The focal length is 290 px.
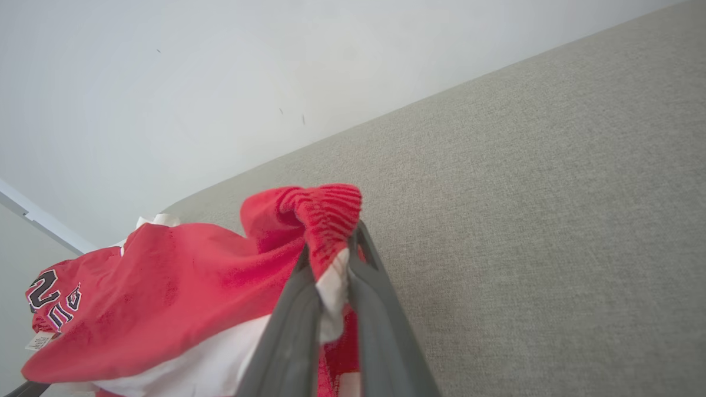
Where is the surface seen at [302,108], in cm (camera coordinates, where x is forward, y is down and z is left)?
(55.5, -16.7, 9.5)

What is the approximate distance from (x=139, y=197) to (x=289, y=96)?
56.2cm

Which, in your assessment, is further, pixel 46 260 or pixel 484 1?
pixel 46 260

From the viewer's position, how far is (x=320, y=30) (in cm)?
47.2

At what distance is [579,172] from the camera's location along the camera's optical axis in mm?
177

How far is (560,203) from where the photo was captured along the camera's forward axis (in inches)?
6.58

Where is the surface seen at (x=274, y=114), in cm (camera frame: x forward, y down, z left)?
(57.4, -16.2, 15.3)

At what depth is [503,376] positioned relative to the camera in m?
0.12

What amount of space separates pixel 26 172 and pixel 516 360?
1.23m

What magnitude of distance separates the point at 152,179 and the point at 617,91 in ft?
2.91

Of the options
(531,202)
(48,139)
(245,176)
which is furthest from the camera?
(48,139)

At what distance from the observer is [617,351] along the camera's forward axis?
0.11 meters

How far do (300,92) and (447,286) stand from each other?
47.4 centimetres

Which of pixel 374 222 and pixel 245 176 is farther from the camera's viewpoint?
pixel 245 176

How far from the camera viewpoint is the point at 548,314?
0.13 m

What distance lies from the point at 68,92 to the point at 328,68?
59.1 cm

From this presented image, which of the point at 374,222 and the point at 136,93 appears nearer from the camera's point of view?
the point at 374,222

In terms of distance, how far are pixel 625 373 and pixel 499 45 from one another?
44.7 centimetres

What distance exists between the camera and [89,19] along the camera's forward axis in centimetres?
52.1

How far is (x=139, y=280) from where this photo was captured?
0.19m

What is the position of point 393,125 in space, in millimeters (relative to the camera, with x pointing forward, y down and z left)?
(337, -82, -46)

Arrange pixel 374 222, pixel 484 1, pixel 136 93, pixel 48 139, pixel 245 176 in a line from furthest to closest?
pixel 48 139
pixel 136 93
pixel 245 176
pixel 484 1
pixel 374 222

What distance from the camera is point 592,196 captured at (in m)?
0.16
